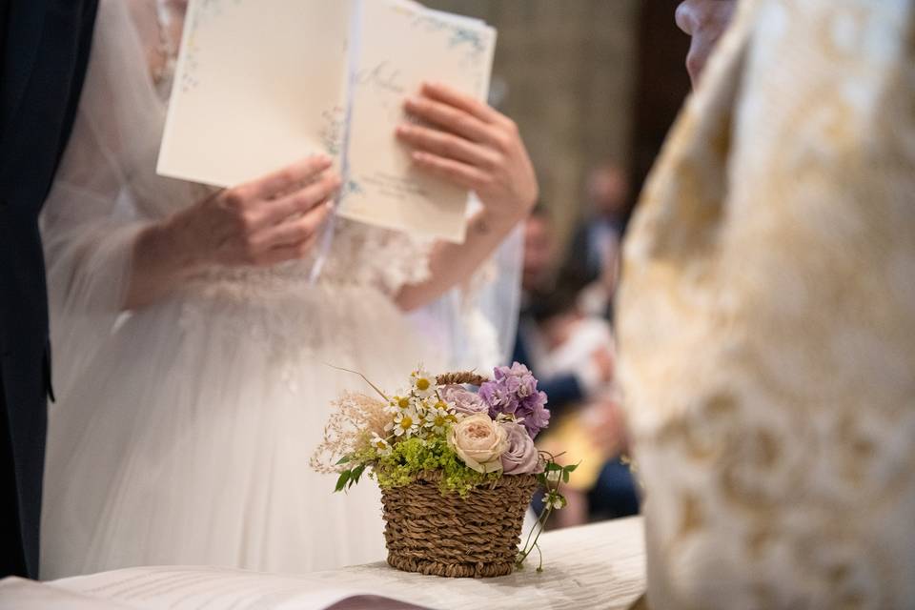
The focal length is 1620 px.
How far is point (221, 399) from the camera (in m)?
1.781
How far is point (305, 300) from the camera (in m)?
1.855
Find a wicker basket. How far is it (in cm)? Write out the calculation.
Position in the image: (456, 520)
Opposite edges: (398, 568), (532, 475)
Apparent size = sqrt((532 - 398)^2 + (568 - 475)^2) = 163 px
Actual size ≈ 14.5 cm
Distance from the camera = focal length * actual size / apparent size = 1620 * 14.5 / 163 = 144.1 cm
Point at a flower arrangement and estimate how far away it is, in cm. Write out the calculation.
Position in the image: (451, 461)
Opposite edges: (327, 425), (561, 494)
Apparent size = sqrt((561 - 327)^2 + (494 - 425)^2) = 244 px
Actual size ≈ 21.9 cm
Distance from the camera = focal length * actual size / apparent size = 1620 * 21.9 / 244 = 145.4 cm
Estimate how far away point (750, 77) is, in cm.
107.9
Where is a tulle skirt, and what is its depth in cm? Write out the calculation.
Position in the image: (221, 435)
Opposite edges: (44, 532), (413, 329)
Apparent size = sqrt((413 - 44)^2 + (532 - 329)^2) = 421 px
Actual size ≈ 46.0 cm
Distance from the camera = focal length * actual size / apparent size = 1620 * 46.0 / 421 = 177.0 cm
